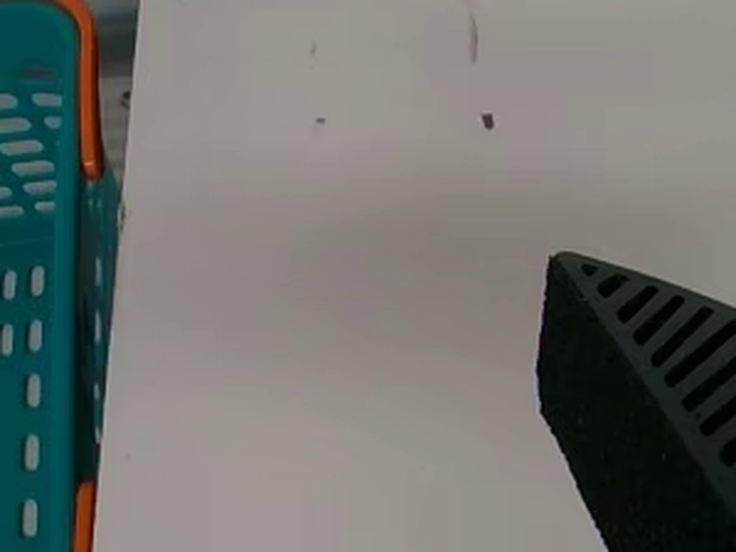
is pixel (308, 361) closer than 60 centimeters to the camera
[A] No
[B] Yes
B
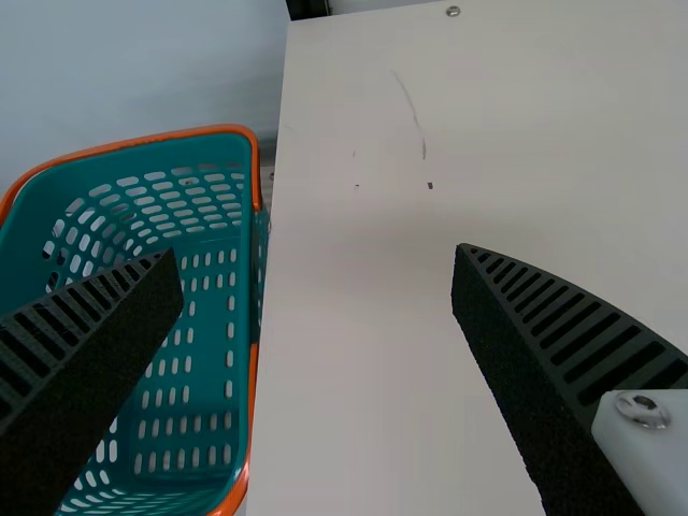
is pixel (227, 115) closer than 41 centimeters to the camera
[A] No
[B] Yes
A
